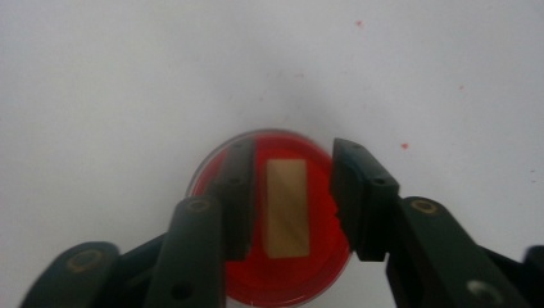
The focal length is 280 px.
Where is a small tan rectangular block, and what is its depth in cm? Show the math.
Position in the image: (286, 232)
Endpoints: (264, 208), (307, 208)
Span in pixels = 307 - 264 = 43 px
Real span ~ 1.9 cm
Depth = focal length * real span / span in pixels = 280 * 1.9 / 43 = 12.4 cm
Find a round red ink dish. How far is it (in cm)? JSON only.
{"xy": [268, 282], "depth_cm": 12.2}
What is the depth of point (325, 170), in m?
0.125
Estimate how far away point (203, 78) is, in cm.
14.2
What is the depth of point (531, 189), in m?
0.171
